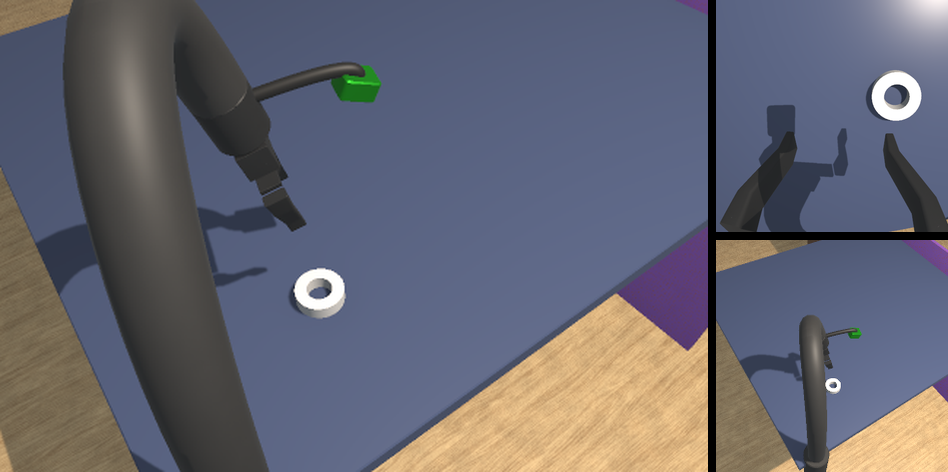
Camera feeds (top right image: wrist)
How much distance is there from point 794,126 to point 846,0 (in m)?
0.188

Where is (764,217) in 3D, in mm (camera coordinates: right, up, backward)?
(-146, -214, -390)

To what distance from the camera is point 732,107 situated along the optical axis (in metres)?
0.308

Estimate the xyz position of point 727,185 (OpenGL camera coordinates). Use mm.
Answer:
(-218, -142, -376)

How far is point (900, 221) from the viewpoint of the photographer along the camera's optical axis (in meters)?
0.336

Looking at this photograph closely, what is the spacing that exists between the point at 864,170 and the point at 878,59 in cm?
16.6

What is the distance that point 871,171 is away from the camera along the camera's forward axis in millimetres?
305

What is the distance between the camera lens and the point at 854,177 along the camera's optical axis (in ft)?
1.030

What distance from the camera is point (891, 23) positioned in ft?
0.753

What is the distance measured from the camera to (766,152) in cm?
32.6

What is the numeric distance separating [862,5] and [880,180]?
0.255m

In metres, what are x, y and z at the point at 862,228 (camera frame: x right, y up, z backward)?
(0.054, -0.218, -0.356)

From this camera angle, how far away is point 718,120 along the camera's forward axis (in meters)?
0.323

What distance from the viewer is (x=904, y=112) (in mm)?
247

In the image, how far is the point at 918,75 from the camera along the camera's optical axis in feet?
0.805
